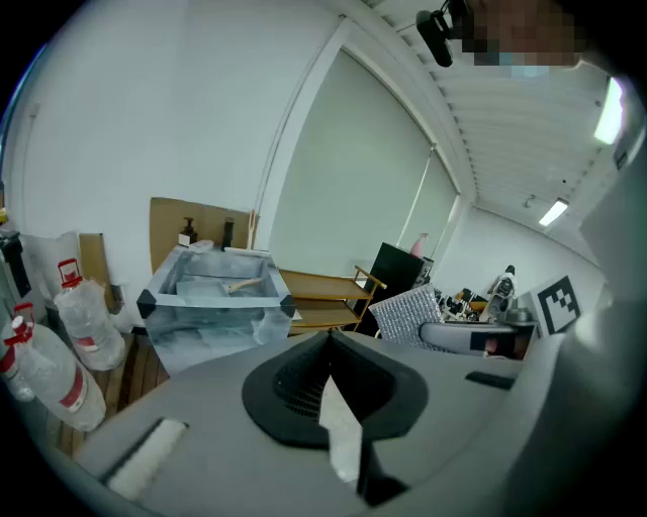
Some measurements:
Question: From the camera, how far is the pan @ (x=217, y=286)? (in cm) No need to be exact. Leave out the unit.
Answer: 62

Question: Can you tell if the spot at pixel (x=451, y=293) is closer to the camera than the spot at pixel (x=372, y=205)? True or false?
Answer: false

Question: What depth would a depth sensor at the camera report for the spot at pixel (x=254, y=209)? (in cm) No need to be exact. Leave out the unit.
Answer: 79

Question: Let me check the distance from the spot at pixel (x=286, y=153) to the spot at pixel (x=261, y=335). (in cm) No need to be exact. Leave out the unit.
Answer: 91

Question: Which is the more faraway one, the spot at pixel (x=325, y=286) or the spot at pixel (x=389, y=210)?
Answer: spot at pixel (x=389, y=210)

Question: Give me the range from the camera to the spot at pixel (x=286, y=153). (in cm) No need to be exact. Leave out the unit.
Answer: 75

Question: distance from camera to the spot at pixel (x=261, y=335)? (in cm) No need to be exact. Leave out the unit.
Answer: 50

